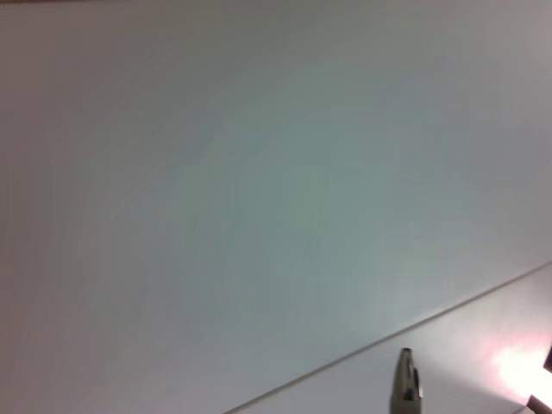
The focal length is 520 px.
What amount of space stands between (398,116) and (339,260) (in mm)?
153

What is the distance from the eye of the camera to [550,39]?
0.577m

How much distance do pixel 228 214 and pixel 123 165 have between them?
0.330 feet

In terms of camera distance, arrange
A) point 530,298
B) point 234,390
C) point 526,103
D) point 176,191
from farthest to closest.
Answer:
point 530,298
point 526,103
point 234,390
point 176,191

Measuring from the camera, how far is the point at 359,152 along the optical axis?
48.7cm

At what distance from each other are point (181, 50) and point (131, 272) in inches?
6.68

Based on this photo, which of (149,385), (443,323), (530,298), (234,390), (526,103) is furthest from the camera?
(530,298)

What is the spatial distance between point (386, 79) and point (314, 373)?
333 mm

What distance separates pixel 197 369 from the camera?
490 mm

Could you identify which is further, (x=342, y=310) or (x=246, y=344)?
(x=342, y=310)

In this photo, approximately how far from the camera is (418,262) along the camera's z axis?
0.619 meters

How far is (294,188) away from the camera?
0.462 meters

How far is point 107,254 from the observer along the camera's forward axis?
1.273 ft

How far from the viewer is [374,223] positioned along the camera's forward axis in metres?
0.543

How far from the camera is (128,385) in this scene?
1.481 ft

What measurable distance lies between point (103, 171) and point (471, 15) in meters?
0.364

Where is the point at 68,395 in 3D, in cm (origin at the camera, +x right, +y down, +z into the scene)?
(-16.0, 14.8, 42.1)

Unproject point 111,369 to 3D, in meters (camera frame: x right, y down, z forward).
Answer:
(-0.130, 0.132, 0.434)

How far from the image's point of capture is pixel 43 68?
1.037 feet

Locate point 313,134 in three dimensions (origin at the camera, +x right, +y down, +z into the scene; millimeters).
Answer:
(37, -64, 448)

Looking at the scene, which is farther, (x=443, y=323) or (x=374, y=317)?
(x=443, y=323)

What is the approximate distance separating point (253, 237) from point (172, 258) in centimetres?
7.5

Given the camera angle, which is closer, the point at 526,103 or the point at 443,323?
the point at 526,103
